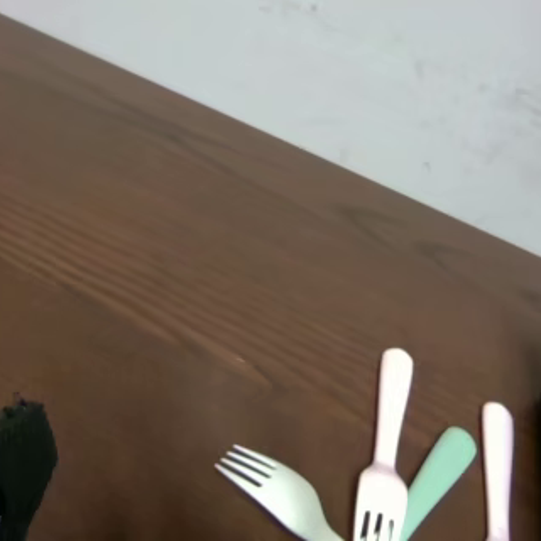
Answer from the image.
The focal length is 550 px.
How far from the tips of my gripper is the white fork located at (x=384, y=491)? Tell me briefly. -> Close to 23.5 cm.
